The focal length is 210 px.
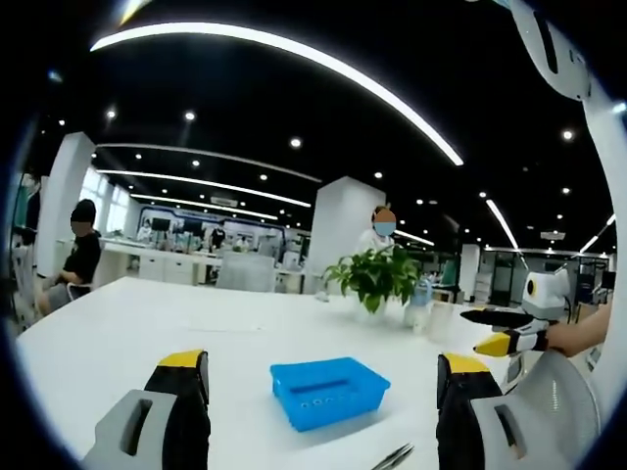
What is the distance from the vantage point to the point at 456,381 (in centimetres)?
6.5

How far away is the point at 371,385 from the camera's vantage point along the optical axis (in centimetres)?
30.9

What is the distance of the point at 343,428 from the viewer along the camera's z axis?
0.729ft

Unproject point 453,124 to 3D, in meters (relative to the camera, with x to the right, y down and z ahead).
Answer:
(1.404, -1.417, 1.604)

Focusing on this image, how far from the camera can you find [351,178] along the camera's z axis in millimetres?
3249

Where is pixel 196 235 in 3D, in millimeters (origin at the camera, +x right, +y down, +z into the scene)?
(-3199, -474, 4446)

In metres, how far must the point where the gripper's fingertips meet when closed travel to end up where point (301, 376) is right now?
0.260

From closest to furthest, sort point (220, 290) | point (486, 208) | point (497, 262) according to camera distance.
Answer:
1. point (220, 290)
2. point (486, 208)
3. point (497, 262)

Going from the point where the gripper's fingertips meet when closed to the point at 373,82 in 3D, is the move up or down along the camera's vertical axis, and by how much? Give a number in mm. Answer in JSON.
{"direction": "up", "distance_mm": 1425}

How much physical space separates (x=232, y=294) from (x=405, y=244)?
4393 mm

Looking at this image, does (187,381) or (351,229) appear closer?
(187,381)

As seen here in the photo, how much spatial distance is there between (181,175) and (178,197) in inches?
36.54

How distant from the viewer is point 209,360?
1.118 ft

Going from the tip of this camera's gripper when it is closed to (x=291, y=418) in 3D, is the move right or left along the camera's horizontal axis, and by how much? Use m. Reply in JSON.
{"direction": "left", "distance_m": 0.048}

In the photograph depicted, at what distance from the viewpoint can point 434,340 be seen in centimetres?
61.0

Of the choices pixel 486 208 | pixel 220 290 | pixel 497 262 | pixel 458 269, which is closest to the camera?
pixel 220 290

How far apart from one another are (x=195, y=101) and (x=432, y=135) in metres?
2.791

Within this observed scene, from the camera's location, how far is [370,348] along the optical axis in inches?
21.89

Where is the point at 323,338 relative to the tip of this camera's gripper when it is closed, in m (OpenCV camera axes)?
(-0.006, 0.201, 0.488)

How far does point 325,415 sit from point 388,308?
0.985 metres

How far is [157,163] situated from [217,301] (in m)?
4.222

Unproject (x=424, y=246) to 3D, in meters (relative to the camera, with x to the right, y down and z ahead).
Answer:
(2.457, -0.200, 4.663)

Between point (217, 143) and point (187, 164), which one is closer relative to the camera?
point (217, 143)

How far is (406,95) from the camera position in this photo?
140.7 cm

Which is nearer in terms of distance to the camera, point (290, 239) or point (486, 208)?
point (486, 208)

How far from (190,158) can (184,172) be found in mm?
722

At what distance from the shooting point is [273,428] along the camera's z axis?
0.671 feet
